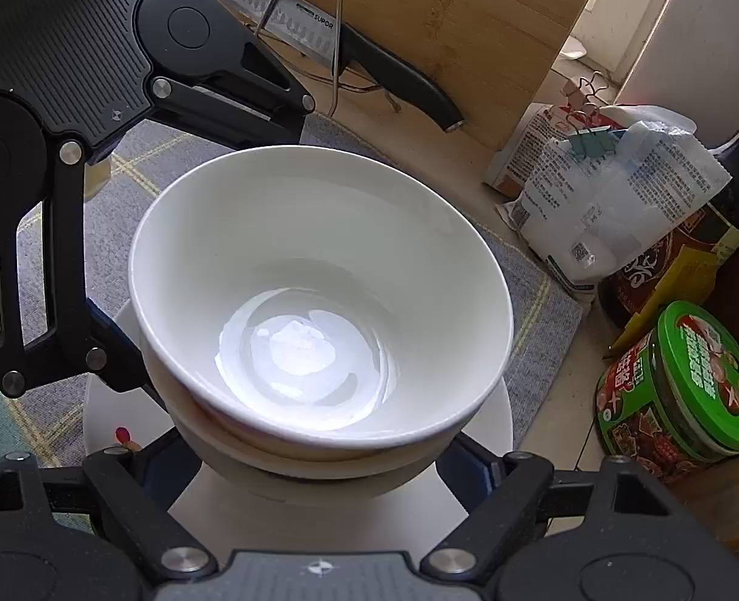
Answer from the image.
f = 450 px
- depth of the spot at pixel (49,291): 4.3 in
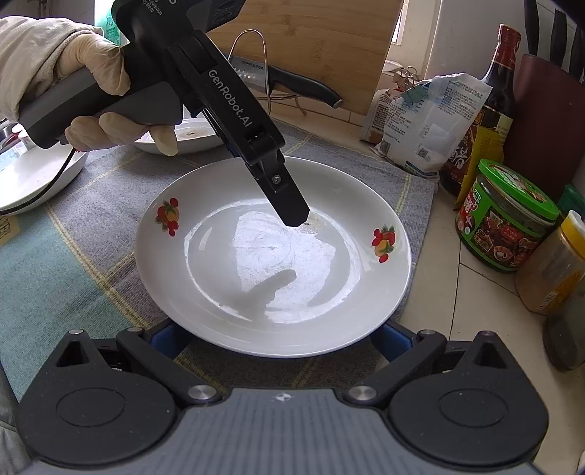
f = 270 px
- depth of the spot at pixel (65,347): 2.6 in
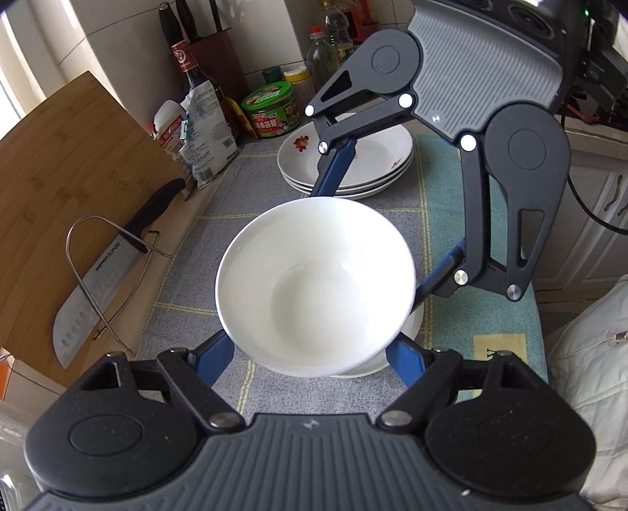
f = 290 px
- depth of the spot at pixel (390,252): 6.2 in
